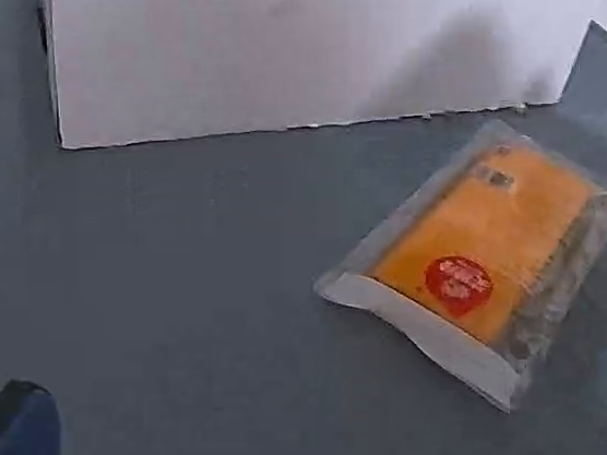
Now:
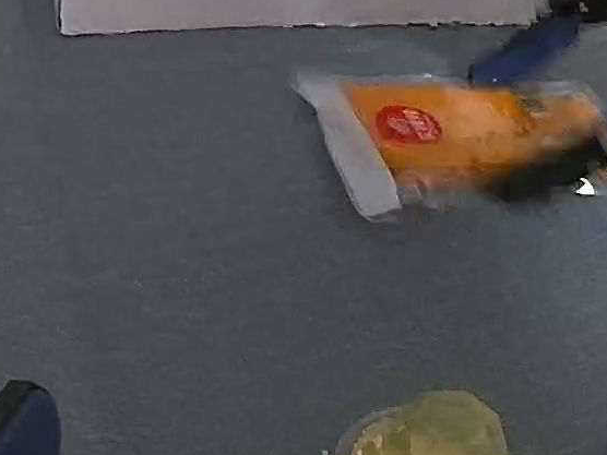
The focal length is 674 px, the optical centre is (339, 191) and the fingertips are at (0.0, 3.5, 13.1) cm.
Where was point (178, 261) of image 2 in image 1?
[176, 381]
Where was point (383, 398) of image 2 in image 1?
out of view
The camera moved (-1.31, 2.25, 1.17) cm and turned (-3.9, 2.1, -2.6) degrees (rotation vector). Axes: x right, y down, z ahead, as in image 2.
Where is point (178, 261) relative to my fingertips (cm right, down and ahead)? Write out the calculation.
Same point in image 1: (176, 381)
Lens distortion: too large to triangulate
Estimated depth ~ 20.0 cm
Right of the camera = (x - centre x) * depth / focal length = (178 - 339) * 20.0 / 674 = -4.8 cm
Down from the camera = (y - centre y) * depth / focal length = (261 - 191) * 20.0 / 674 = 2.1 cm
From the fingertips = (right, down, depth) - fingertips = (-4.8, 2.1, 20.0) - (0.0, 3.5, 13.1) = (-4.8, -1.4, 6.9) cm
If I closed now, would that point be between the fingertips? no
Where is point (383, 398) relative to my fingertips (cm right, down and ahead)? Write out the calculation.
Same point in image 1: out of view, so can't triangulate
Estimated depth ~ 18.3 cm
Right of the camera ~ 1.2 cm
Down from the camera ~ 5.8 cm
From the fingertips = (right, down, depth) - fingertips = (1.2, 5.8, 18.3) - (0.0, 3.5, 13.1) = (1.2, 2.3, 5.2) cm
If I closed now, would that point be between the fingertips? no
